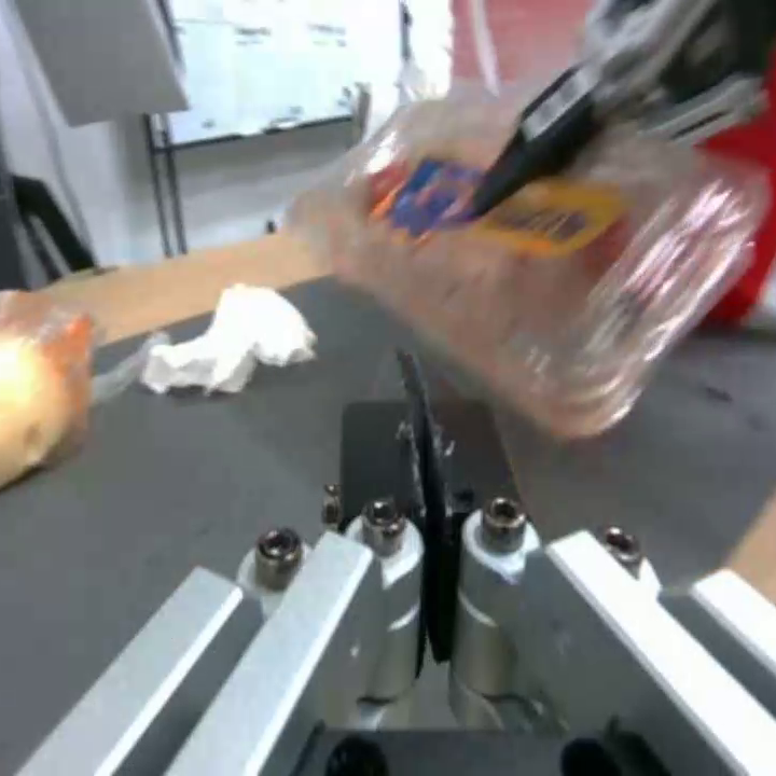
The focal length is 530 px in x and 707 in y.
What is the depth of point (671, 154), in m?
0.202
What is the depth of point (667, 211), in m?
0.191
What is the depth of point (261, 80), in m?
2.806
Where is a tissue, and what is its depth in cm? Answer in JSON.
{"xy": [227, 341], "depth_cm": 33.7}
